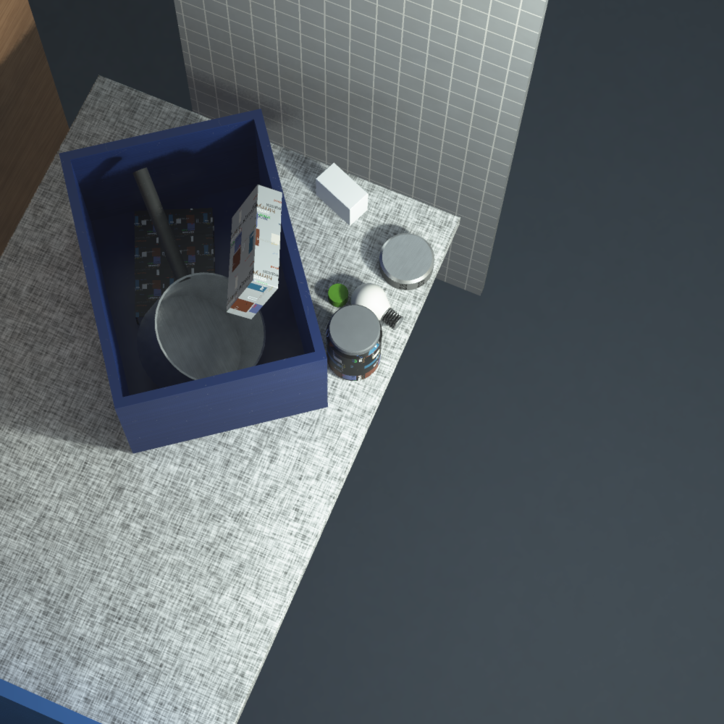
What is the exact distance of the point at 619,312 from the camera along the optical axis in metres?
3.621

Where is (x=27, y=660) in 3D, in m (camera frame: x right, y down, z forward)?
(-0.480, 0.428, 2.410)

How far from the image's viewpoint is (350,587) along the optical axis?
341.4 cm

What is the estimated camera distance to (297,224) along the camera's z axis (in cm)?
264.2

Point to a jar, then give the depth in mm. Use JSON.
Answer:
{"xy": [353, 342], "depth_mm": 2445}

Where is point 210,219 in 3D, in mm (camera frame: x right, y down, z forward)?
(-235, -221, 2603)

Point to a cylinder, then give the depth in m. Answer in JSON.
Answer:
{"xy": [338, 295], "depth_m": 2.581}

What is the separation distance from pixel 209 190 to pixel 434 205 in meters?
0.772

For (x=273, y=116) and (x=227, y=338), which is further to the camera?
(x=273, y=116)

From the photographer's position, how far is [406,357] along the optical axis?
11.744 ft

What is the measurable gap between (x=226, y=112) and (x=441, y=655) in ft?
3.812

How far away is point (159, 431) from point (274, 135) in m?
1.036

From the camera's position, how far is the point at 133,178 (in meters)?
2.536

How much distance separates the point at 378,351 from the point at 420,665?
3.538ft

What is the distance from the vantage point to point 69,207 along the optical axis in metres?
2.646

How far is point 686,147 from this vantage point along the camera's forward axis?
3754 millimetres

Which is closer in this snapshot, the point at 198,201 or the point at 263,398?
the point at 263,398

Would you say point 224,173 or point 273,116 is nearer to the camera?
point 224,173

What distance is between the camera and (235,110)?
10.789 feet
